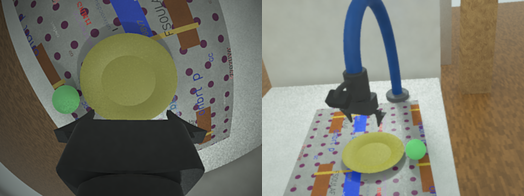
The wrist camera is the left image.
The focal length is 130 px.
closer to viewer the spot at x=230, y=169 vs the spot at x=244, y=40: The spot at x=244, y=40
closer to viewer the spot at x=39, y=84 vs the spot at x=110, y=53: The spot at x=110, y=53
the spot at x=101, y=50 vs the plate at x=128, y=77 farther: The plate at x=128, y=77
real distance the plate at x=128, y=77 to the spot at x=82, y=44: 10.6 centimeters
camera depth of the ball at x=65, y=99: 20.8 centimeters
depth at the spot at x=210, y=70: 22.8 centimeters
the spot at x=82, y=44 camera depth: 21.0 centimeters
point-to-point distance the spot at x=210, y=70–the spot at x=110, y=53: 20.1 centimeters
